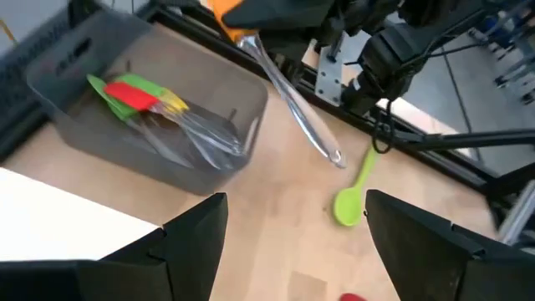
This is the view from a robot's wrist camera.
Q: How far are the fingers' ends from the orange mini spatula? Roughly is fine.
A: About 14 centimetres
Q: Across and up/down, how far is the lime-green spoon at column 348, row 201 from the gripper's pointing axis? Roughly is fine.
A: Right: 10 centimetres, down: 14 centimetres
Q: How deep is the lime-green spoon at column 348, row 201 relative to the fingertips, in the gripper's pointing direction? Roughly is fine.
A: About 24 centimetres
